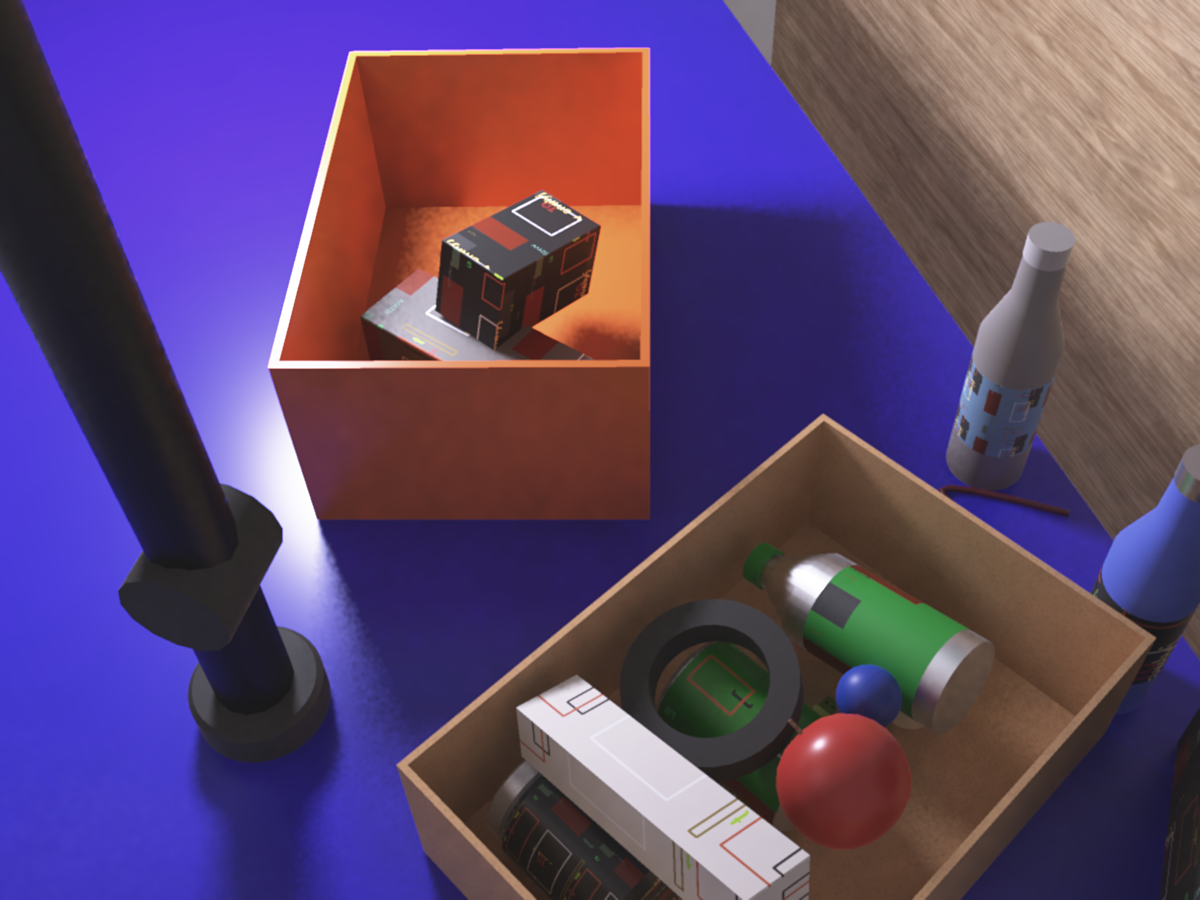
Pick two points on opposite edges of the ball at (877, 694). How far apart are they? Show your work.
Real span ~ 3.8 cm
Edge pixels: (839, 683), (901, 702)
Span in pixels = sqrt((901 - 839)**2 + (702 - 683)**2) = 65 px
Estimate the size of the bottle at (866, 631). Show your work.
Real span ~ 17.5 cm
Edge pixels: (746, 560), (977, 696)
Span in pixels = sqrt((977 - 746)**2 + (696 - 560)**2) = 268 px
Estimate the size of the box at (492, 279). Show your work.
Real span ~ 14.5 cm
Edge pixels: (438, 312), (592, 221)
Span in pixels = sqrt((592 - 438)**2 + (312 - 221)**2) = 179 px
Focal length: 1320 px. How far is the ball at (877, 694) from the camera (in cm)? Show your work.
Depth = focal length * real span / span in pixels = 1320 * 3.8 / 65 = 77.2 cm
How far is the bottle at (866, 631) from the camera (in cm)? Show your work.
Depth = focal length * real span / span in pixels = 1320 * 17.5 / 268 = 86.2 cm
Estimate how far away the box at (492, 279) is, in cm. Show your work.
Depth = focal length * real span / span in pixels = 1320 * 14.5 / 179 = 106.9 cm
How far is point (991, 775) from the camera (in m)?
0.868
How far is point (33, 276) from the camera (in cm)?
58.1
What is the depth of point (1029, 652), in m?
0.892
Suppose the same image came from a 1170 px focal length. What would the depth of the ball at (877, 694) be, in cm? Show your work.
Depth = focal length * real span / span in pixels = 1170 * 3.8 / 65 = 68.4 cm
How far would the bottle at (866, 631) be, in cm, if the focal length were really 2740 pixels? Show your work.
Depth = focal length * real span / span in pixels = 2740 * 17.5 / 268 = 178.9 cm
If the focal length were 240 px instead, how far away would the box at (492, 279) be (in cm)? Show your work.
Depth = focal length * real span / span in pixels = 240 * 14.5 / 179 = 19.4 cm
